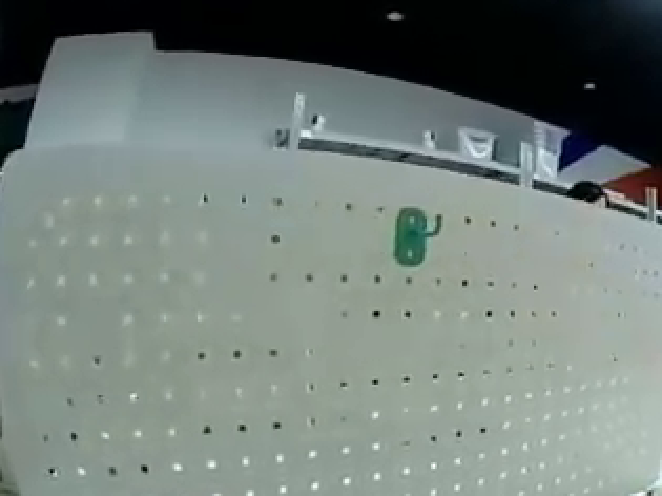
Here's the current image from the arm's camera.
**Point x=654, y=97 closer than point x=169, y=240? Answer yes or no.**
no

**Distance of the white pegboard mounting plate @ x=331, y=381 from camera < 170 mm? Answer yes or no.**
no

